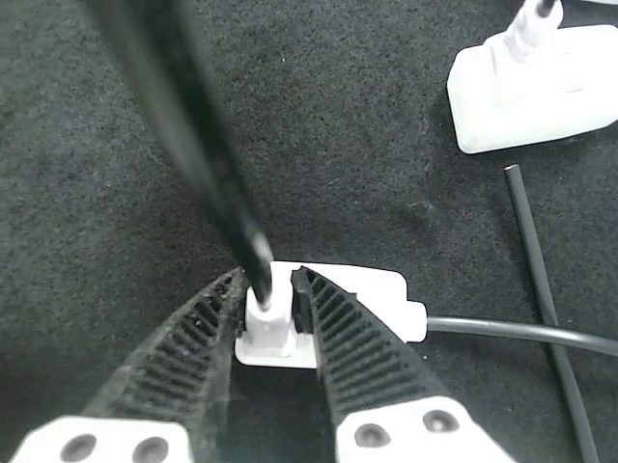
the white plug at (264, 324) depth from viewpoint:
12 centimetres
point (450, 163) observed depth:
15 centimetres
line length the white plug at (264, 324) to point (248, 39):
10 centimetres
